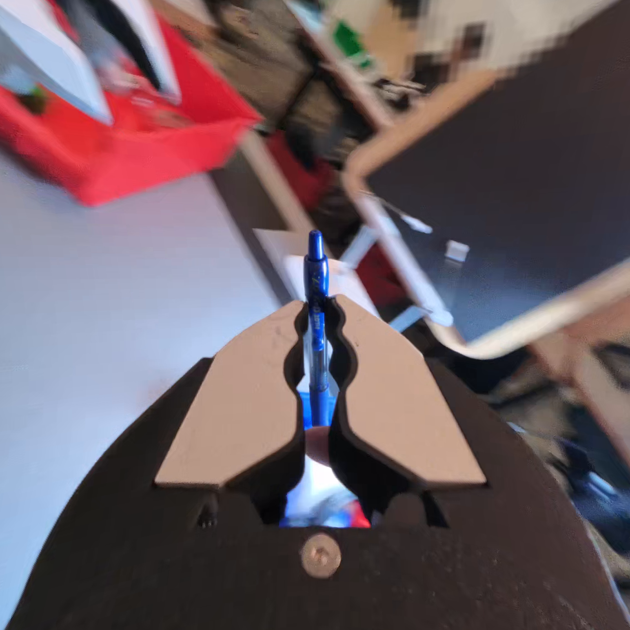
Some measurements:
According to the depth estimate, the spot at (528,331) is 381 millimetres from the camera.
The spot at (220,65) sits 2697 millimetres from the camera.
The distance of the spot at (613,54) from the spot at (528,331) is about 334 millimetres.
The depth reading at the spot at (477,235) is 411 millimetres.
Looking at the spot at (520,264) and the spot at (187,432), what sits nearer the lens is the spot at (187,432).
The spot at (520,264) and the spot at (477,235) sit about 61 millimetres from each other.
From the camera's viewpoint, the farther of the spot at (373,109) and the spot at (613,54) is the spot at (373,109).
